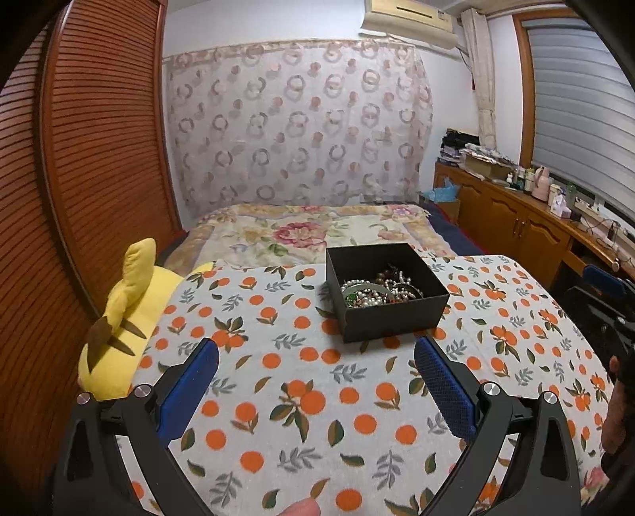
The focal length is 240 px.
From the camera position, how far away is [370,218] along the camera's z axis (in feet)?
4.329

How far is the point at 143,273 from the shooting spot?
0.444 metres

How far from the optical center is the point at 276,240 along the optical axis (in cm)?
110.4

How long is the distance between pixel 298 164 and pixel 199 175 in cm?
88.8

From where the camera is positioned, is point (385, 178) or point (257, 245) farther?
point (385, 178)

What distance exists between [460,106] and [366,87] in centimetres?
96.8

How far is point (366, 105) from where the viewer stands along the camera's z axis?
1692mm

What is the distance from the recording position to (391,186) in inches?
82.30

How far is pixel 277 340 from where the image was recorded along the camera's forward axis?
0.280 metres

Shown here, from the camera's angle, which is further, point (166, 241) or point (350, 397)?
point (166, 241)

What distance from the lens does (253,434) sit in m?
0.181

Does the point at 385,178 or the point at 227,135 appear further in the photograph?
the point at 385,178

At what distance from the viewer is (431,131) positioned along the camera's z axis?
1.836 metres

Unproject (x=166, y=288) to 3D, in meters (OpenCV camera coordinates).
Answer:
(-0.361, 0.043, 0.507)

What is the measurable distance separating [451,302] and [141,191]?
3.693 ft

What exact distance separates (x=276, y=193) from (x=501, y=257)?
1910 millimetres

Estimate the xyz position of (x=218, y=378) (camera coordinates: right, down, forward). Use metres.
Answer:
(-0.106, 0.117, 0.231)

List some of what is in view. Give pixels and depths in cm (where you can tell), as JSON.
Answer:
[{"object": "black open box", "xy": [391, 315], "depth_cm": 25.6}, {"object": "orange-print cloth", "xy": [277, 397], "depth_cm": 21.6}, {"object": "wooden cabinet", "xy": [516, 222], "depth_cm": 115.5}, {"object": "slatted wooden wardrobe", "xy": [99, 158]}, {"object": "floral bedspread", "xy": [309, 234], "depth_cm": 116.7}, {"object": "yellow plush toy", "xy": [126, 318], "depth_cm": 40.4}]
